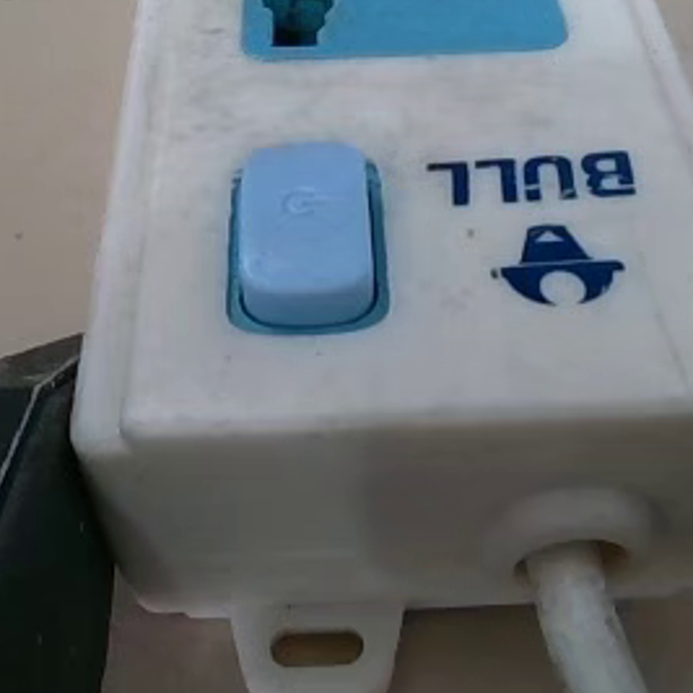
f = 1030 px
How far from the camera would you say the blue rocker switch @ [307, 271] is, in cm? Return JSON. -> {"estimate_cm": 7.8}
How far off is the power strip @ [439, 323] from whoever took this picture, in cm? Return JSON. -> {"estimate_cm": 7.8}
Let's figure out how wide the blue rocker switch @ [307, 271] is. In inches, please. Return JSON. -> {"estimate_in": 0.4}
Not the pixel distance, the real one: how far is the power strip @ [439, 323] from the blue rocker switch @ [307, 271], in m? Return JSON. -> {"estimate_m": 0.011}
